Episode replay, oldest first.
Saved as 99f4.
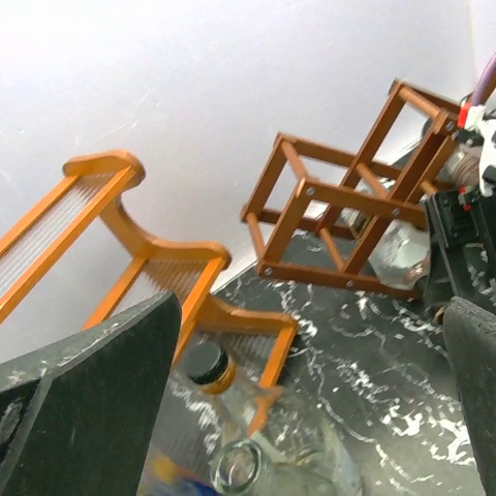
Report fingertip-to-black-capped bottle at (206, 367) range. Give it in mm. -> 161 mm
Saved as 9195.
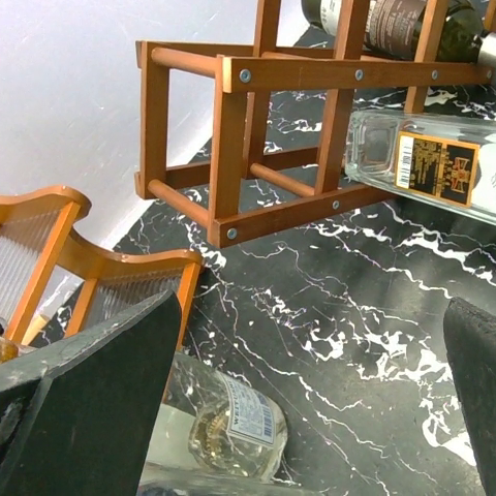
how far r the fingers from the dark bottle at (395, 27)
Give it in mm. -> 399 mm
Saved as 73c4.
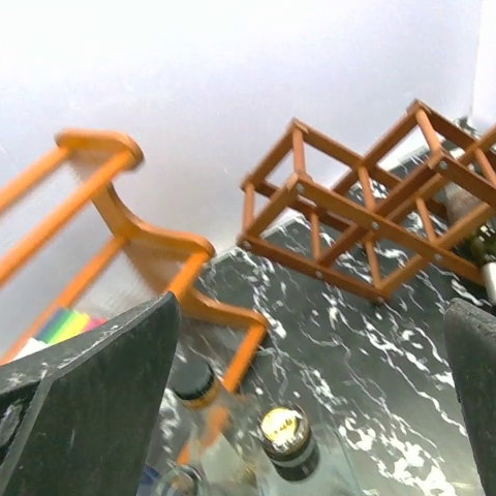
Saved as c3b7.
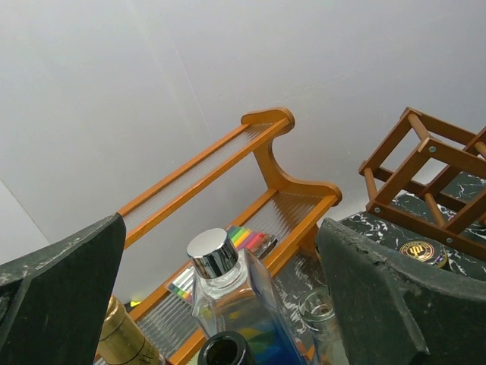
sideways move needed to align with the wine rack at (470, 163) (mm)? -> 293 mm right
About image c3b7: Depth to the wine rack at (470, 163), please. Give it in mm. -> 383 mm
